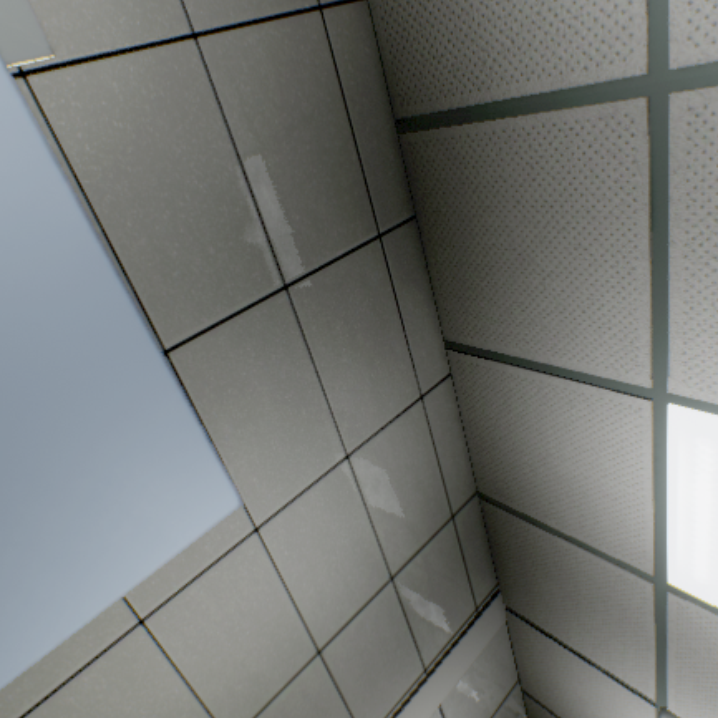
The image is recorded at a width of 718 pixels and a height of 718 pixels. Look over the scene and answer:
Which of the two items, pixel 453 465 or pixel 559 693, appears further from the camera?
pixel 559 693

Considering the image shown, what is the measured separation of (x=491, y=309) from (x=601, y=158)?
77cm

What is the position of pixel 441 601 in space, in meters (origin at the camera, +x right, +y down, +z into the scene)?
(0.48, 1.38, 3.04)

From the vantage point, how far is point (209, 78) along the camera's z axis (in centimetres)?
161

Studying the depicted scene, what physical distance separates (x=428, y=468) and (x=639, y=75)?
1.89 meters

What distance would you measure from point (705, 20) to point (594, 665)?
319 centimetres

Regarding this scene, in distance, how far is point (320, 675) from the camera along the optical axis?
2501 millimetres

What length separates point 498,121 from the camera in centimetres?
175

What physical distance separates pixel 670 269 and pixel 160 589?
6.47 feet

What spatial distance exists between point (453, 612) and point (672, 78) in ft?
9.40

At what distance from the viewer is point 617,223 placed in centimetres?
163

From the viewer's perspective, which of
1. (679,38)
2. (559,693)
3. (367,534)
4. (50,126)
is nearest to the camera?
(679,38)

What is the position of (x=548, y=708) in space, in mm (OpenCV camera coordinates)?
(1362, 2516, 3825)

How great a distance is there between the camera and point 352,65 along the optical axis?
1.92 meters

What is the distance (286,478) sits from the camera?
2121mm

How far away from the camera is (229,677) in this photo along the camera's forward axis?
2146mm

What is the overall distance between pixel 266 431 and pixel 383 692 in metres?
1.80

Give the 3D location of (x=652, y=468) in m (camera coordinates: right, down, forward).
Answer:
(1.12, 0.42, 2.02)

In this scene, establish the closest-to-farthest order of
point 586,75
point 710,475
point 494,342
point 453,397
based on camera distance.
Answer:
1. point 586,75
2. point 710,475
3. point 494,342
4. point 453,397

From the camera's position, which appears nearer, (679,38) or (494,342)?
(679,38)

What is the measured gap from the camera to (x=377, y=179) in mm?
2105

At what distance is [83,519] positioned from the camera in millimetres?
1442
